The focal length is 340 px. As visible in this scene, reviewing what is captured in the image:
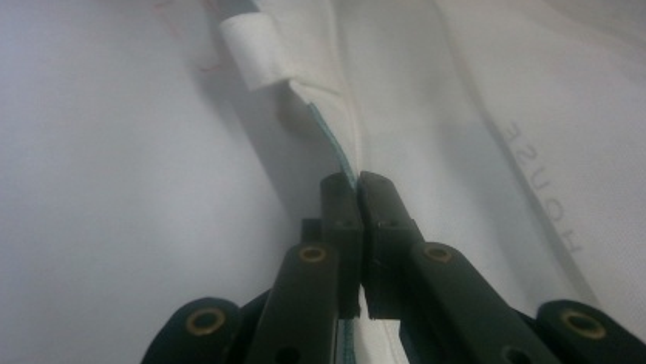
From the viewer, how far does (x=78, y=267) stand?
11.2cm

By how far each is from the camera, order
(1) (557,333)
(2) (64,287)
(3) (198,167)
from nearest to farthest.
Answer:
(1) (557,333) < (2) (64,287) < (3) (198,167)

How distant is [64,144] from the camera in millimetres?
125

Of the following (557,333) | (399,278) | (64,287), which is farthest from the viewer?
(64,287)

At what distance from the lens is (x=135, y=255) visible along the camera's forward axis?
11.7 cm

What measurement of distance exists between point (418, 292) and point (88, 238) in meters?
0.112

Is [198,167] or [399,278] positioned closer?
[399,278]

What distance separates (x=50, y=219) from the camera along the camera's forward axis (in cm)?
11.5

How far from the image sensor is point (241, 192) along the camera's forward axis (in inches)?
5.27

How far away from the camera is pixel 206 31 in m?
0.155

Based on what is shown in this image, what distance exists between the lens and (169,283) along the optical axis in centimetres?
11.6

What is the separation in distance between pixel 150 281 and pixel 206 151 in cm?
5.2

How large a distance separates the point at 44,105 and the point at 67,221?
0.048 m

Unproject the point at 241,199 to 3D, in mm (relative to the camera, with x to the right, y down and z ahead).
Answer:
(-32, 7, 133)

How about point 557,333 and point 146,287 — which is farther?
point 146,287

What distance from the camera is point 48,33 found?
5.36 inches

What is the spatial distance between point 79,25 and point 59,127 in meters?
0.047

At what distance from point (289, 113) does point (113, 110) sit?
0.070 metres

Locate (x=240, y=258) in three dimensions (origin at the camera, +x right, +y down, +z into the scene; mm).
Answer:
(-31, 28, 125)

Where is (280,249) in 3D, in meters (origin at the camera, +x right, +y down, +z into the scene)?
(-0.016, 0.025, 0.125)

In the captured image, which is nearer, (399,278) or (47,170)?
(399,278)

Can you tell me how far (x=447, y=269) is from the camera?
6.4cm

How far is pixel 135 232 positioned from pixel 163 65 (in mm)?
72
